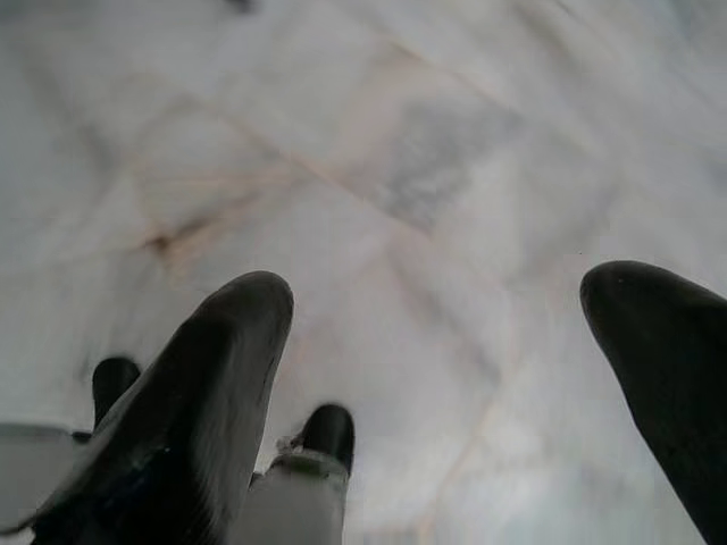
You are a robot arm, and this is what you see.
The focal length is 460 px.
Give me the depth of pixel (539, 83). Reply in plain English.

The depth is 78.1 centimetres.

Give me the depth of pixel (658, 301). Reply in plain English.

The depth is 7.8 centimetres.

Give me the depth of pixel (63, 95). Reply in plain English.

The depth is 85.8 centimetres.

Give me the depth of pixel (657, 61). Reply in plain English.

The depth is 81.4 centimetres.

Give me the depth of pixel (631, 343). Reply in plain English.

The depth is 8.4 centimetres.

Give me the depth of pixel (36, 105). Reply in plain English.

The depth is 85.8 centimetres.

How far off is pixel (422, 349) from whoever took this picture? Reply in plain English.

That's 64.1 centimetres.

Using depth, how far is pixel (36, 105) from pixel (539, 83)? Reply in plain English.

They're about 92.1 centimetres apart.

